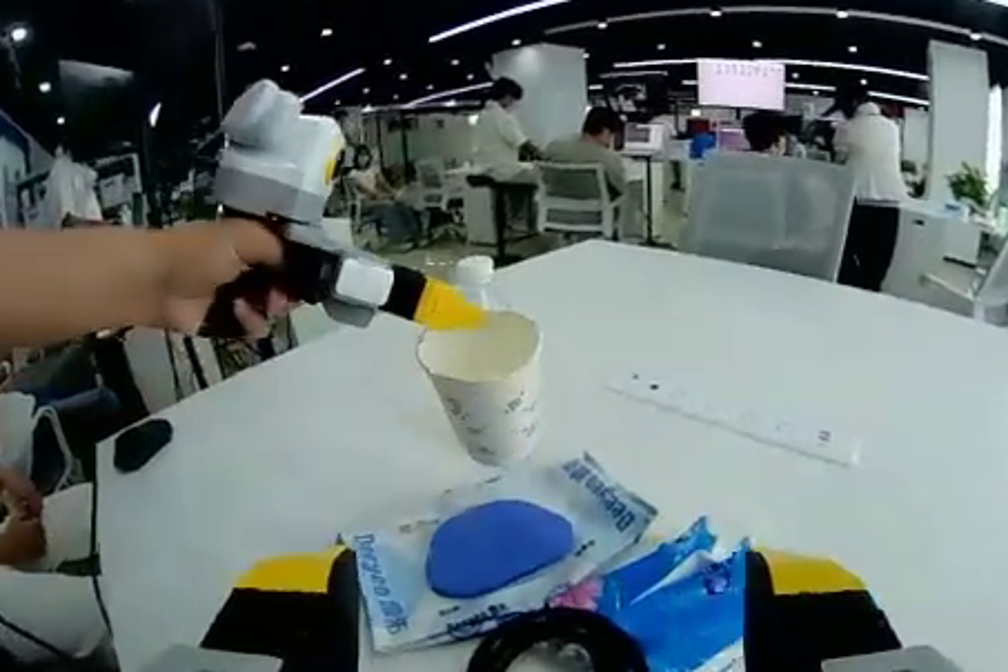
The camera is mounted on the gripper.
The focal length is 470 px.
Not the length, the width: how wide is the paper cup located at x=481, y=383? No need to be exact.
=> I'd put it at 0.06m.
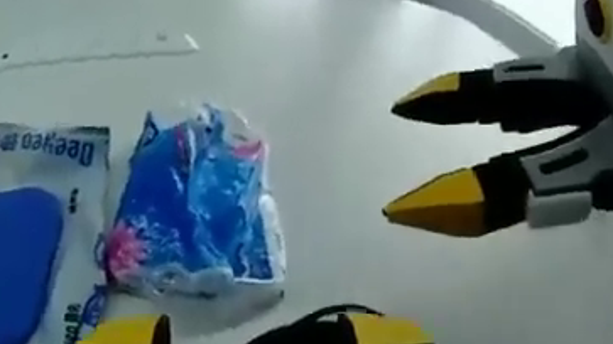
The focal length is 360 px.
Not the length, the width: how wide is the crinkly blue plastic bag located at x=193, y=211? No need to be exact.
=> I'd put it at 0.10m.
